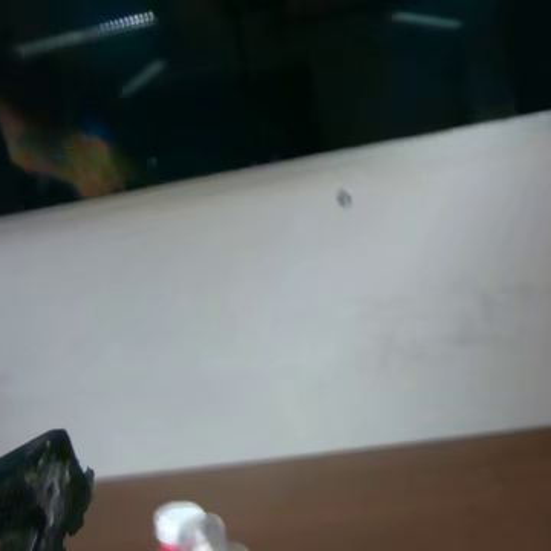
Tell me the up/down offset of the white ribbed cap relative to the end effector's line of sight in the wrist image.
22.1 centimeters down

The white ribbed cap on the left side of the tool? Yes or no?
yes

How far should the end effector advance along its axis to be level with the white ribbed cap?
16.9 centimeters

